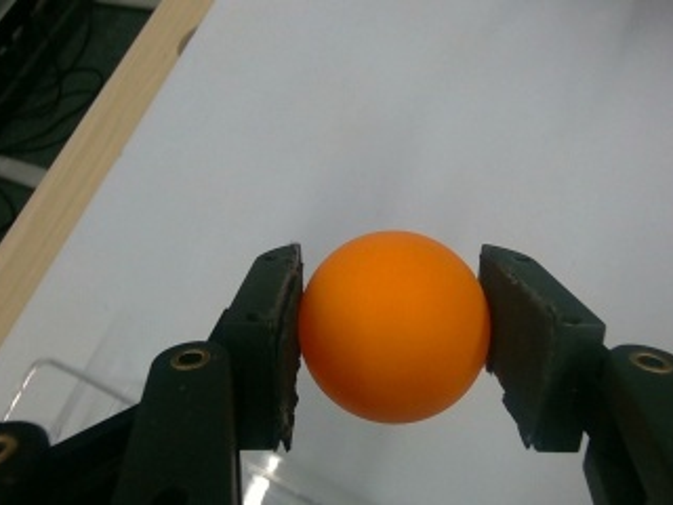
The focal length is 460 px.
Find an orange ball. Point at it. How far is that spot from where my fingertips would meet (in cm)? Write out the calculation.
Where the fingertips would meet: at (392, 278), depth ≈ 11.2 cm
Orange ball: at (392, 310), depth ≈ 7.1 cm
Forward = object depth − fingertip depth = 7.1 − 11.2 = -4.1 cm
Right of the fingertips ≈ -0.4 cm
Down from the fingertips ≈ 0.2 cm
Distance = √(forward² + right² + down²) = √((-4.1)² + (-0.4)² + 0.2²) = 4.1 cm
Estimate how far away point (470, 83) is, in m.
0.338
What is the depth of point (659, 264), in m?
0.258
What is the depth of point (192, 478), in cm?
4.8
